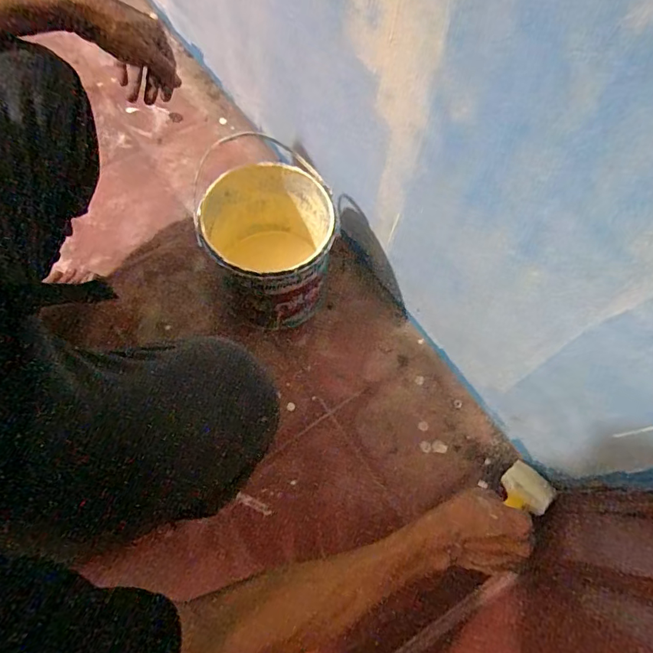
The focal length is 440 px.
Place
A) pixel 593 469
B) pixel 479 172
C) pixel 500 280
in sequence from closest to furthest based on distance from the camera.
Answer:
pixel 479 172 → pixel 500 280 → pixel 593 469

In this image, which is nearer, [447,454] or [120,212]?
[447,454]

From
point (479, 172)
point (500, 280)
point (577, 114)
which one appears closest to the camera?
point (577, 114)

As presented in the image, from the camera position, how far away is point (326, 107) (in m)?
0.57

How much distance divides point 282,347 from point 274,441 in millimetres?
141

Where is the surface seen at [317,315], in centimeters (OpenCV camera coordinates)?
(-1.3, -1.7, 69.4)

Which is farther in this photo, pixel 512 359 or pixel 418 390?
pixel 418 390

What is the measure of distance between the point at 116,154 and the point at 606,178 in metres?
0.74

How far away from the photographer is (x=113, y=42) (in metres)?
0.46

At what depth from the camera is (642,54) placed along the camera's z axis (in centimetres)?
26.0

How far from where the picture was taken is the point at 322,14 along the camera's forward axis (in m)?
0.47

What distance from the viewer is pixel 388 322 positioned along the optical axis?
697 mm

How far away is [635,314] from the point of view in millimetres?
358

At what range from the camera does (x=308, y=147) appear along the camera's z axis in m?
0.66

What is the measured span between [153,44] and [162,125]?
325mm

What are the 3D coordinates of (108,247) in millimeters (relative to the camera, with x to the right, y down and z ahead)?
(-349, -126, 711)

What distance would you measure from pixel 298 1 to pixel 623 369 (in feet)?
1.65

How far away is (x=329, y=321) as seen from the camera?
0.69 m

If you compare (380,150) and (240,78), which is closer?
(380,150)

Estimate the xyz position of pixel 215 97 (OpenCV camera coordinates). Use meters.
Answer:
(-0.202, -0.418, 0.809)

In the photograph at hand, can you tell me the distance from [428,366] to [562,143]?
40.7 centimetres

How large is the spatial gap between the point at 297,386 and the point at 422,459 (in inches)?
8.17

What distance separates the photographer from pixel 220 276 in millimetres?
707
